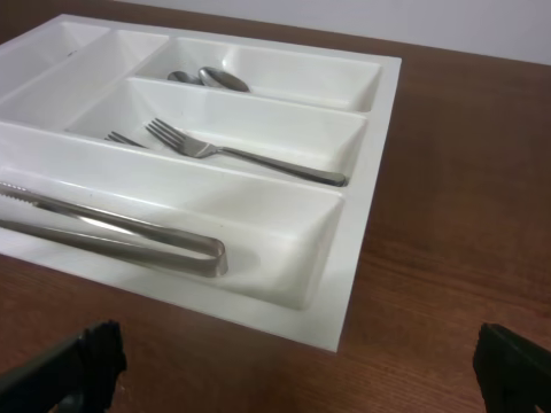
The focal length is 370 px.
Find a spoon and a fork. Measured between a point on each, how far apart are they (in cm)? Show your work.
Spoon: pixel (217, 78), depth ≈ 41.1 cm
Fork: pixel (180, 142), depth ≈ 35.0 cm
Offset across the image ≈ 8.4 cm
Depth offset = 41.1 - 35.0 = 6.1 cm
Total distance = sqrt(offset across the image^2 + depth offset^2) = sqrt(8.4^2 + 6.1^2) = 10.4 cm
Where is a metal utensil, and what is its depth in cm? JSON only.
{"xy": [209, 267], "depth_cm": 25.7}
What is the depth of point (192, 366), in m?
0.22
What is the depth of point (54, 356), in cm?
7.2
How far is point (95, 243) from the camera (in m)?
0.27
